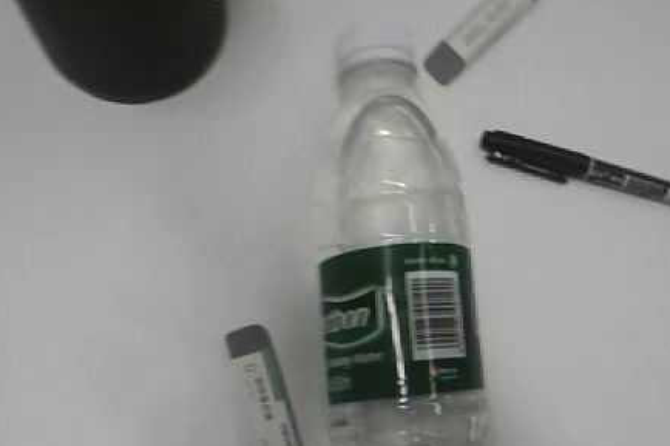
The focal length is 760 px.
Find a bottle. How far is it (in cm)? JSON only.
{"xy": [395, 272], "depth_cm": 25.7}
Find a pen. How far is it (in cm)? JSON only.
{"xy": [545, 161], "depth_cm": 32.8}
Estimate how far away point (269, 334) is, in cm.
30.3
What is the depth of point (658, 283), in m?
0.332
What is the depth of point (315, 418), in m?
0.301
